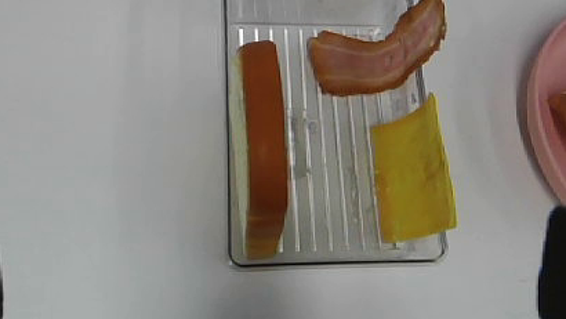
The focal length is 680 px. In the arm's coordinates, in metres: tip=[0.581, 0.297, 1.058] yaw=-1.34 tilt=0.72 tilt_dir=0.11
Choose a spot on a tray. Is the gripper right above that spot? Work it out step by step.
Tray: at (333, 227)
Going straight down, the gripper lands at: (200, 312)
Gap right in the image ≈ 0.086 m
Gap up in the image ≈ 0.056 m
Image right, in the arm's axes = (cos(yaw), sin(yaw)) = (cos(-1.34), sin(-1.34)) = (0.229, -0.973)
Image up, in the arm's axes = (-sin(yaw), cos(yaw)) = (0.973, 0.229)
Move = gap right × image right + gap up × image up = 0.086 × (0.229, -0.973) + 0.056 × (0.973, 0.229) = (0.074, -0.071) m
Goal = tip + move = (0.581, 0.297) + (0.074, -0.071) = (0.655, 0.226) m
Length of the move = √(0.074² + (-0.071)²) = 0.103 m
Lined up (within 0.02 m)? 0.103 ≥ 0.02, so no
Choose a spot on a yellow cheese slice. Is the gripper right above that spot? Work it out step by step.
Yellow cheese slice: at (413, 180)
Going straight down, the gripper lands at: (200, 312)
Gap right in the image ≈ 0.132 m
Gap up in the image ≈ 0.083 m
Image right, in the arm's axes = (cos(yaw), sin(yaw)) = (cos(-1.34), sin(-1.34)) = (0.229, -0.973)
Image up, in the arm's axes = (-sin(yaw), cos(yaw)) = (0.973, 0.229)
Move = gap right × image right + gap up × image up = 0.132 × (0.229, -0.973) + 0.083 × (0.973, 0.229) = (0.111, -0.109) m
Goal = tip + move = (0.581, 0.297) + (0.111, -0.109) = (0.692, 0.188) m
Length of the move = √(0.111² + (-0.109)²) = 0.156 m
Lined up (within 0.02 m)? 0.156 ≥ 0.02, so no
